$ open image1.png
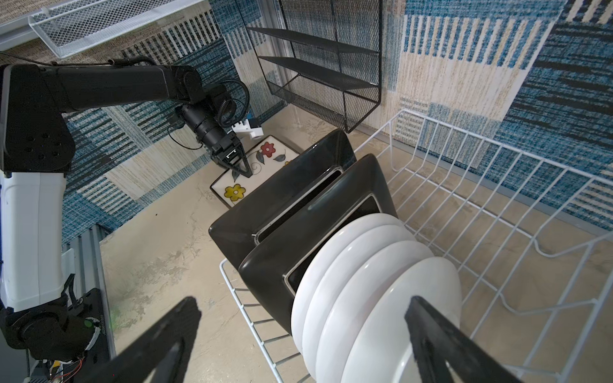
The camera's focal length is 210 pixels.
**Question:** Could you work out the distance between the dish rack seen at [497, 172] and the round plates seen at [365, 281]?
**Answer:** 422 mm

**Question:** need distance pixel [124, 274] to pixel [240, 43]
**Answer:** 656 mm

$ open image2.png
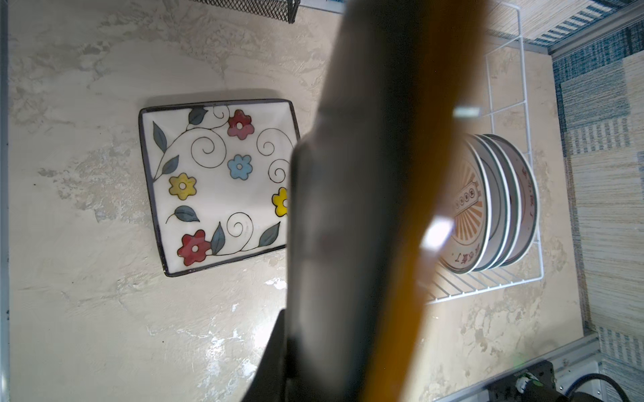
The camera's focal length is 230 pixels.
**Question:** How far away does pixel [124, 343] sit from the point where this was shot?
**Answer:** 297 mm

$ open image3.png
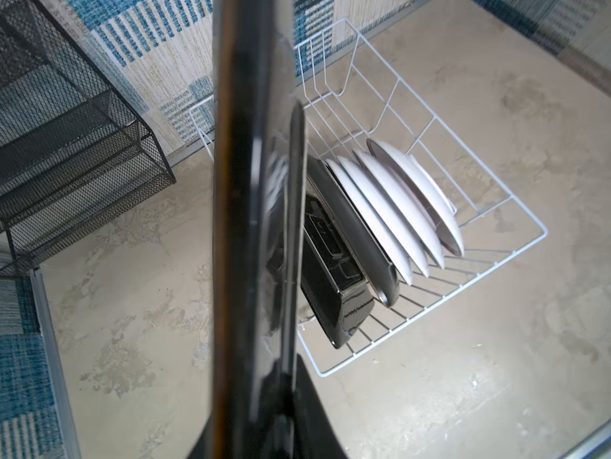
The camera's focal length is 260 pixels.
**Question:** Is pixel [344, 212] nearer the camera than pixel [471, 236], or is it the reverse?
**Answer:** pixel [344, 212]

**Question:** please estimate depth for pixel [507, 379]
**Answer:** 423 mm

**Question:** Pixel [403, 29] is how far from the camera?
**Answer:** 615 mm

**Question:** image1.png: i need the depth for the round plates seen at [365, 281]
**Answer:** 204 mm

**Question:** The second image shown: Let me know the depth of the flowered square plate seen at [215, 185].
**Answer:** 326 mm

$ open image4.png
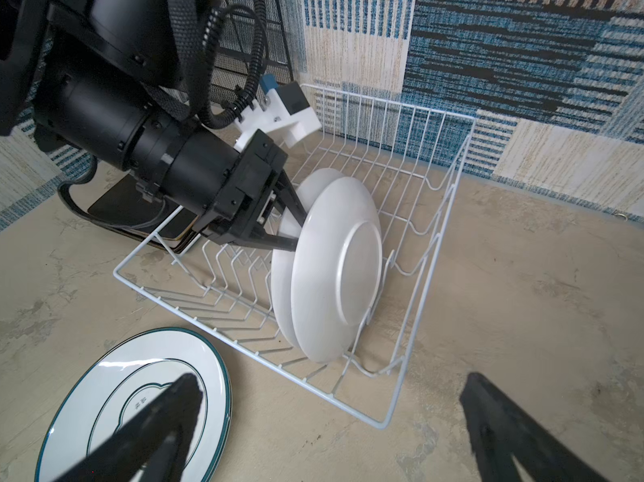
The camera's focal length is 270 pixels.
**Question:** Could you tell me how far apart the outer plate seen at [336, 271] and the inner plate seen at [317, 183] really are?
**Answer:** 87 mm

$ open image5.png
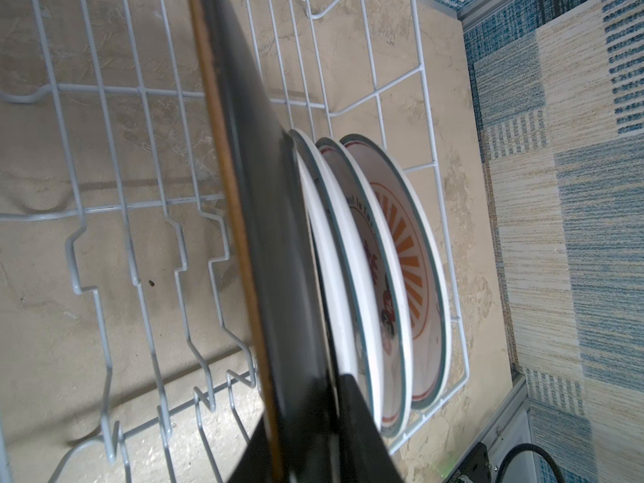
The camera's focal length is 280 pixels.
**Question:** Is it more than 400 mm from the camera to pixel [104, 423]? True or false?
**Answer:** false

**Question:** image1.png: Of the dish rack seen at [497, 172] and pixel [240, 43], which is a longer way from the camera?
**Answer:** pixel [240, 43]

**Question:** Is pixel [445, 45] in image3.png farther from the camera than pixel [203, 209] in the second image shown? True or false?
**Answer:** true

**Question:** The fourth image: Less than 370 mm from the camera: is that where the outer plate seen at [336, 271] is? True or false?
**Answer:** true

